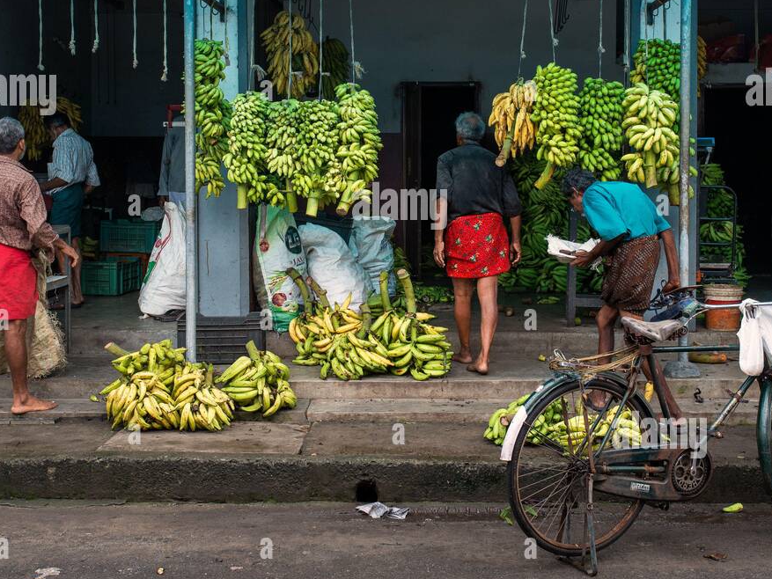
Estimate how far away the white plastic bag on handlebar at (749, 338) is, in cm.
482.0
